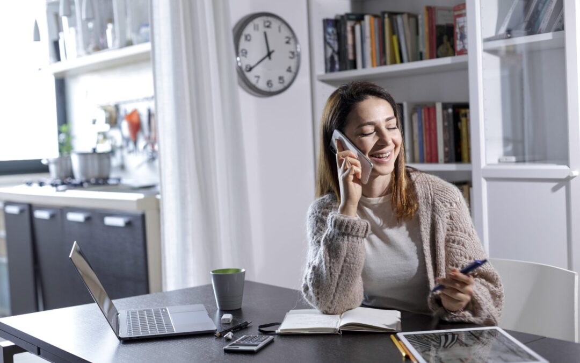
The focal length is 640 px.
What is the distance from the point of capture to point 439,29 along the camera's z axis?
3.02 metres

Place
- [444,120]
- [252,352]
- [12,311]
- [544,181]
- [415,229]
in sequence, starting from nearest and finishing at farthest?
[252,352]
[415,229]
[544,181]
[444,120]
[12,311]

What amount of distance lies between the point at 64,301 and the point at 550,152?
97.9 inches

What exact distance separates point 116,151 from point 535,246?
8.92ft

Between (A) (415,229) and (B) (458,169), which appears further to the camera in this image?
(B) (458,169)

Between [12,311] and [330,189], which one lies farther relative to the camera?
[12,311]

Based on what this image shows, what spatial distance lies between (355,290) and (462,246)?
0.28 meters

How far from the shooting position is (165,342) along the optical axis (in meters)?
1.25

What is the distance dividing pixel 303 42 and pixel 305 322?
2.24 meters

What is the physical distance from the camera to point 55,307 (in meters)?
3.44

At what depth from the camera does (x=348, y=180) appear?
1556 millimetres

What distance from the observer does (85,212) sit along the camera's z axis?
10.5 ft

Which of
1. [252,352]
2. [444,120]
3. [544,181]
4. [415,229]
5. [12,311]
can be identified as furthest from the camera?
[12,311]

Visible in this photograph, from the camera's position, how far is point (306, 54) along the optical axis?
3338 mm

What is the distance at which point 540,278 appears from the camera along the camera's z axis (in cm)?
160

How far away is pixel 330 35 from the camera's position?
335 cm

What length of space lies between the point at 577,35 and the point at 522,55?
0.88 feet

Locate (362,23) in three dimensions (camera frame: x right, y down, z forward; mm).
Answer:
(370, -810, 3268)

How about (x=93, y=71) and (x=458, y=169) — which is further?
(x=93, y=71)

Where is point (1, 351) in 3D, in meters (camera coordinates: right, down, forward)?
(-0.68, 0.40, 1.50)

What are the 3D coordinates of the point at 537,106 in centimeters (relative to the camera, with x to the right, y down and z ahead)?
(100, -30, 257)

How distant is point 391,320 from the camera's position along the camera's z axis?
4.22ft

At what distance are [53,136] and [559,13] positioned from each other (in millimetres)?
3427
